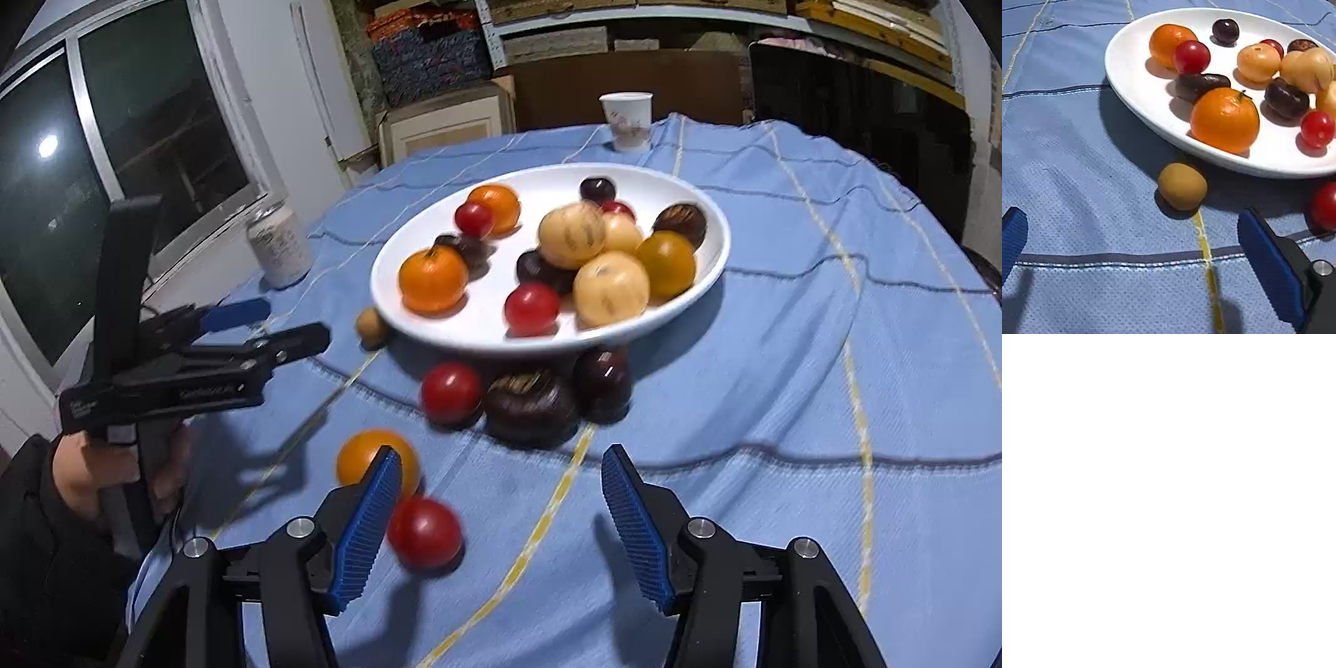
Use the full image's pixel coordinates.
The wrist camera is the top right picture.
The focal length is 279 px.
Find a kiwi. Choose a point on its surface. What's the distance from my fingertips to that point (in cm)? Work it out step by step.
Where the fingertips would meet: at (1131, 208), depth ≈ 13.1 cm
Kiwi: at (1182, 186), depth ≈ 15.1 cm
Ahead = object depth − fingertip depth = 15.1 − 13.1 = 2.0 cm
Right of the fingertips ≈ 2.8 cm
Down from the fingertips ≈ -0.7 cm
Straight-line distance = √(ahead² + right² + down²) = √(2.0² + 2.8² + (-0.7)²) = 3.5 cm
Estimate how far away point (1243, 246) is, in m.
0.104
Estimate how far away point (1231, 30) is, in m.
0.288
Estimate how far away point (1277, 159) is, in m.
0.177
